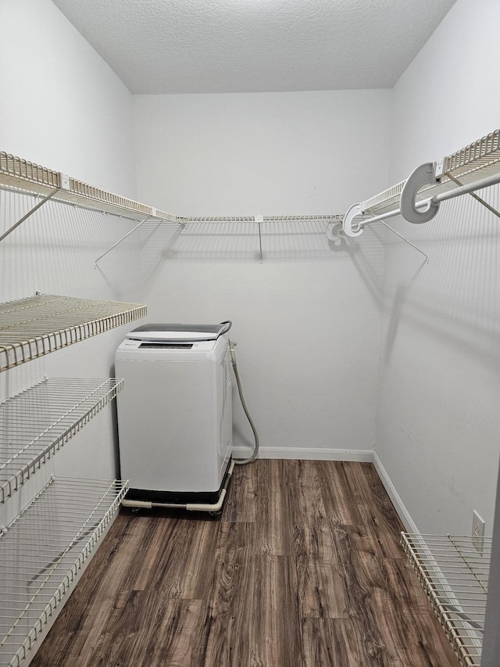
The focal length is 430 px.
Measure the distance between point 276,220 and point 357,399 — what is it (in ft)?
4.25

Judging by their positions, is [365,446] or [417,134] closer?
[417,134]

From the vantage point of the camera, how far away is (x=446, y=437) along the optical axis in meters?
1.75

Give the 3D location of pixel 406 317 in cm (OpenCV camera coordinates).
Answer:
(83, -9, 229)

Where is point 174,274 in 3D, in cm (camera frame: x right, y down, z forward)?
(-50, -39, 286)

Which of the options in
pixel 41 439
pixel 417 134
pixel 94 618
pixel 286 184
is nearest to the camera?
pixel 41 439

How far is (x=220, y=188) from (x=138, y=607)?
228 centimetres

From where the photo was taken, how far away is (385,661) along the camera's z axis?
149 centimetres

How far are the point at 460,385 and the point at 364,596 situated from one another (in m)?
0.95

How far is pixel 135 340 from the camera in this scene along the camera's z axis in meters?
2.36

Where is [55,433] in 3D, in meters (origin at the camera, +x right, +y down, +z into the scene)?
(-0.64, 0.33, 1.42)

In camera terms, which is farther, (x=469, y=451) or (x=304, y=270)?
(x=304, y=270)

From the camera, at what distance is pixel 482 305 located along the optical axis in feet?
4.77

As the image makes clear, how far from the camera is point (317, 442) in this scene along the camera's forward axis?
299 centimetres

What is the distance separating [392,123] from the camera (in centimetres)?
258

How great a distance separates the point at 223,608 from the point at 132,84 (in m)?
2.74

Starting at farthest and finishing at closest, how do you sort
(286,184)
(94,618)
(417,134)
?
(286,184) > (417,134) > (94,618)

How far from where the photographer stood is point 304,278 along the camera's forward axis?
2.80 meters

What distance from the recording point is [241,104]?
2.66 meters

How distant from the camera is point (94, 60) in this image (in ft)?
6.95

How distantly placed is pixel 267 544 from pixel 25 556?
3.59 feet

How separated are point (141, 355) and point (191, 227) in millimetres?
989
